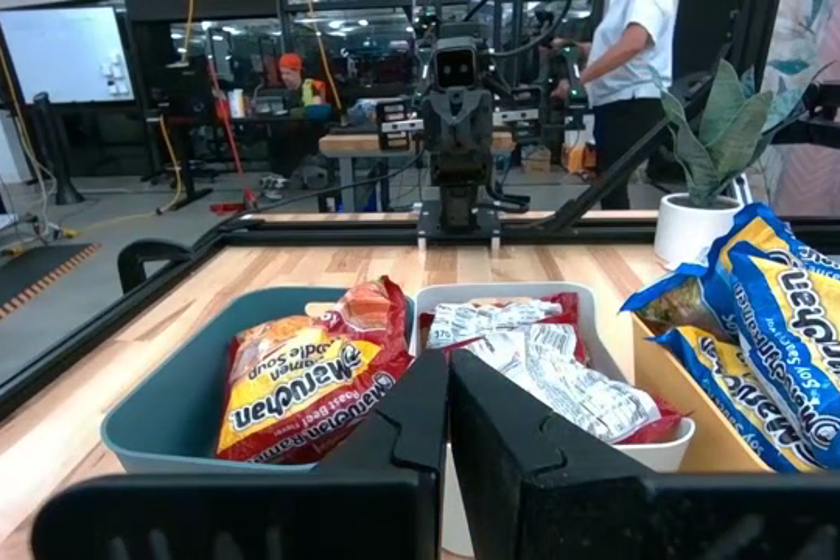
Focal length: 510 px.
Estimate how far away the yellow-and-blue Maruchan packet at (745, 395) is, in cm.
27.1
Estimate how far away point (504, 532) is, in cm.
6.7
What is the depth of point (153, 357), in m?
0.483
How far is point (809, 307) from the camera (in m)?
0.248
